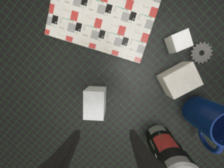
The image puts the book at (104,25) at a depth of 254 millimeters.
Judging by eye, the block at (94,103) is 243 millimeters from the camera.
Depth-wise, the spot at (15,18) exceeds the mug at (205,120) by 50 millimeters.
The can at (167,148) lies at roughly 221 millimeters from the camera.
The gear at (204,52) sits 263 millimeters from the camera.
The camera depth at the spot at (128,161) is 326 millimeters.
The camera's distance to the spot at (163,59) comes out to 276 millimeters.
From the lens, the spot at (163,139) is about 246 millimeters away.
